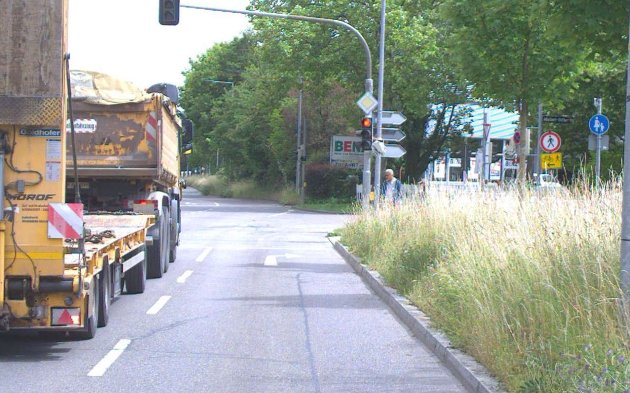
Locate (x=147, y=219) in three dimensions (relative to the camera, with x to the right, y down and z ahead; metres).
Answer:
(-2.10, 0.29, 21.58)

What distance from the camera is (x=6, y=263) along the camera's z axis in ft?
45.4

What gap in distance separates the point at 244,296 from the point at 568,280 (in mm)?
9159

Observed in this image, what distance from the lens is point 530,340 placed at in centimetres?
1127

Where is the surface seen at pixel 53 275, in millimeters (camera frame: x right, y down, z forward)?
(-2116, 633, 13963)

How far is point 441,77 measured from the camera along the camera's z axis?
75.6 metres

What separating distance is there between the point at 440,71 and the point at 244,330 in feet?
193

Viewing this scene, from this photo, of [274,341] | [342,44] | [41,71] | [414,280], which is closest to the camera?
[41,71]

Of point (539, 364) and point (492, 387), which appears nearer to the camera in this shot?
point (539, 364)

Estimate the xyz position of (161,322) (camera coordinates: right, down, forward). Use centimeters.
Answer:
(-160, 131, 1806)

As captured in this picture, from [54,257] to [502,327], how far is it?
3858 millimetres

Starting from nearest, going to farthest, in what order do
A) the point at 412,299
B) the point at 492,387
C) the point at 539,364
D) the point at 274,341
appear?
the point at 539,364 < the point at 492,387 < the point at 274,341 < the point at 412,299

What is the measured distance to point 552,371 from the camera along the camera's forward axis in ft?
32.3

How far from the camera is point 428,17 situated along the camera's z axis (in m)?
74.9

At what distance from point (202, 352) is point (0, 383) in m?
2.49

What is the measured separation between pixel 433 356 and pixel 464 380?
5.72 feet

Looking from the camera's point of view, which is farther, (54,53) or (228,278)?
(228,278)

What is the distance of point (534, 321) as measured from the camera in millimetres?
12468

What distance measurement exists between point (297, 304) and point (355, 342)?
4513 millimetres

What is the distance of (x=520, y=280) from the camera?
1369cm

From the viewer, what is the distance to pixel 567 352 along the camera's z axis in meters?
11.3

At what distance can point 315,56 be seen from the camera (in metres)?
77.9

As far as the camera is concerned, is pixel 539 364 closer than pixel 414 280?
Yes
